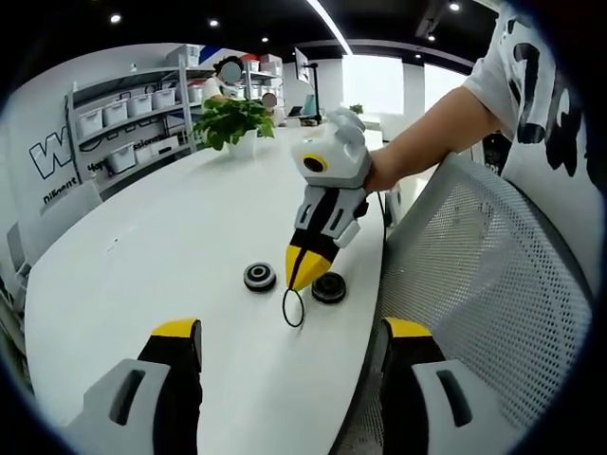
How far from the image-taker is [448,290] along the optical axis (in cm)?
17.5

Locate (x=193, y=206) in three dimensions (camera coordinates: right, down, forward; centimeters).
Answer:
(-29.0, -7.1, 48.3)

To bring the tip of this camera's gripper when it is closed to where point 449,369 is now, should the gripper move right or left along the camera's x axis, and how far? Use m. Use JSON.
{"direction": "right", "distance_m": 0.053}

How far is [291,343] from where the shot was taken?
19.7cm

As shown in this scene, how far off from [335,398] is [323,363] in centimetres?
4.2

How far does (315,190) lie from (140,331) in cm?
31.4

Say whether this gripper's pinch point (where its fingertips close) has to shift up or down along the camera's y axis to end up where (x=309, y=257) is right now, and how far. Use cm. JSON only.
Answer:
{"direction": "up", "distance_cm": 3.3}

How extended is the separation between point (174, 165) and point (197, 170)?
0.348m

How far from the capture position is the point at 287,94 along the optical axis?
13.939 feet

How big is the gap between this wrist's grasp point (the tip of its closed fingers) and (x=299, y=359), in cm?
9.9

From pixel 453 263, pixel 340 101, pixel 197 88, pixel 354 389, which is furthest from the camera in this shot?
pixel 340 101

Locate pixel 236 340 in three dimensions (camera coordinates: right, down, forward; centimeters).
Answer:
(-7.4, 12.3, 19.9)

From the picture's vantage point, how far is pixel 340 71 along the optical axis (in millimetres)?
3780

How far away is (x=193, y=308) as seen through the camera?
233 millimetres

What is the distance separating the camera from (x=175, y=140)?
204.7cm

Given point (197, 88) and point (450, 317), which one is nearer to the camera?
point (450, 317)

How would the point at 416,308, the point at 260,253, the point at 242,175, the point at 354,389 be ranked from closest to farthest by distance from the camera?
the point at 354,389, the point at 416,308, the point at 260,253, the point at 242,175

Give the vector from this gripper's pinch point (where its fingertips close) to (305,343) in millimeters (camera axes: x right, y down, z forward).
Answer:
(1, 62, 82)

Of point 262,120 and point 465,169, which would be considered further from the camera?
point 262,120

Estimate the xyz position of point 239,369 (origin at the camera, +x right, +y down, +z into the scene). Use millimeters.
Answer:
(-65, 144, 171)

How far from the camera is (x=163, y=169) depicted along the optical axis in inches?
37.55

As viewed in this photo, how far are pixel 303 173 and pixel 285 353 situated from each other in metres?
0.201

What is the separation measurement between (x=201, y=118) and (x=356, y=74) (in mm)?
4859

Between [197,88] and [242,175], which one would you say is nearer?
[242,175]

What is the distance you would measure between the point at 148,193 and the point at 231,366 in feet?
2.516

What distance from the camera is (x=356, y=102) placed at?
4.069m

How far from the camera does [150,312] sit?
21.9cm
